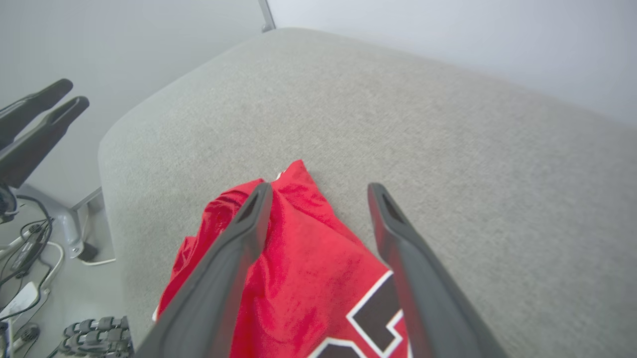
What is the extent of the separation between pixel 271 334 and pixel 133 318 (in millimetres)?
175

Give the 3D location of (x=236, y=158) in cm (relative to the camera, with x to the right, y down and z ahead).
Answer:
(-9.8, -2.1, 29.6)

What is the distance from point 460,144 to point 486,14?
0.333 metres

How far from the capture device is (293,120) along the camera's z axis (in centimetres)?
31.7

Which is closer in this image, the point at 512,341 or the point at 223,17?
the point at 512,341

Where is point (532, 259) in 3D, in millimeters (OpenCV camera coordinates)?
(150, 59, 161)

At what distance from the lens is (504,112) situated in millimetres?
259

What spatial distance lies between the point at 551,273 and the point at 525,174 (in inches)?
3.40

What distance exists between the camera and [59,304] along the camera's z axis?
2.104ft

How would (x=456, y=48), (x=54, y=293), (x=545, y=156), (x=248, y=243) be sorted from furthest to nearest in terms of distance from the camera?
(x=54, y=293) > (x=456, y=48) > (x=545, y=156) > (x=248, y=243)

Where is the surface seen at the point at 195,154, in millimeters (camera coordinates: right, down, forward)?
(-161, -28, 323)

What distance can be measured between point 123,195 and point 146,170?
0.044m

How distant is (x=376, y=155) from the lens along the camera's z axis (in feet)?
0.820

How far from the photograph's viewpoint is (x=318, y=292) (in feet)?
0.478

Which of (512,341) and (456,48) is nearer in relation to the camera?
(512,341)

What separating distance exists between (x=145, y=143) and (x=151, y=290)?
0.249 meters

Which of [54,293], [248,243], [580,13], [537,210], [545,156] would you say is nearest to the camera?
[248,243]

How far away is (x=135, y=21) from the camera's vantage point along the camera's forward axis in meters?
0.692

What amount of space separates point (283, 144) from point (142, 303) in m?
0.215

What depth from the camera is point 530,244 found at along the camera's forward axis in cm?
16.8

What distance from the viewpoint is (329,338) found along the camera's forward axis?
0.435 ft

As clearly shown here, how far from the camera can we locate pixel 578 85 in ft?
1.177

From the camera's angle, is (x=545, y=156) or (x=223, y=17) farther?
(x=223, y=17)
